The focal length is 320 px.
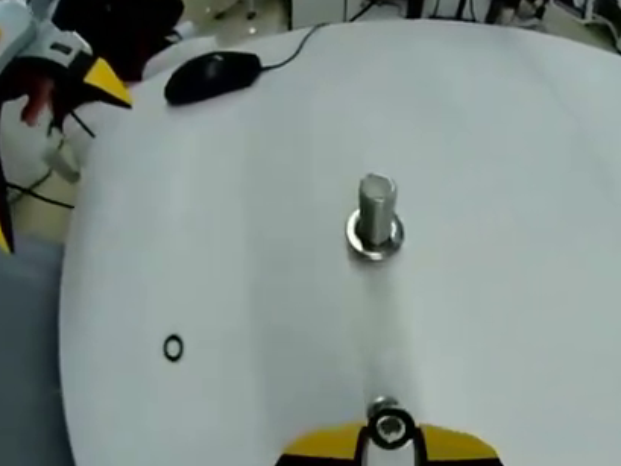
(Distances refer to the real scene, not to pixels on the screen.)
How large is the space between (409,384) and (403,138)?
0.613ft

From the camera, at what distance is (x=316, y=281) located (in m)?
0.20

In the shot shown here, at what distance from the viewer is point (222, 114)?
0.29 metres

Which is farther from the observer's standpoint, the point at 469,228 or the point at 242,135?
the point at 242,135

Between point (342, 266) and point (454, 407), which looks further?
point (342, 266)

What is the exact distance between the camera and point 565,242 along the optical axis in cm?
19.0

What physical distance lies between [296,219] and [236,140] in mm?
103

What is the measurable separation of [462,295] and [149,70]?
3.288ft

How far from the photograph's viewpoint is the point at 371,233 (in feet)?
0.60

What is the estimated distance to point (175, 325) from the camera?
0.21m

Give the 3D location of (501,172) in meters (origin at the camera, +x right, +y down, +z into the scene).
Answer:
(0.149, -0.055, 0.224)

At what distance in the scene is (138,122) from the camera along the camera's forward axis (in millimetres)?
318

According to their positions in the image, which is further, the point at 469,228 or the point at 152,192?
the point at 152,192

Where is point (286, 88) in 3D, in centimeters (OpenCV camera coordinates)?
(-2.9, -14.2, 29.6)

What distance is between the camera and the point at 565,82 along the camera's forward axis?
0.28 meters

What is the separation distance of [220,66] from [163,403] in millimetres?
302

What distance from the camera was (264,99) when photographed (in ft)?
0.96

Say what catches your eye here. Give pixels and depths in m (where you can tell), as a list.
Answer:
- small washer (389, 424): 0.109 m
- black mouse (211, 73): 0.293 m
- metal ring (374, 239)
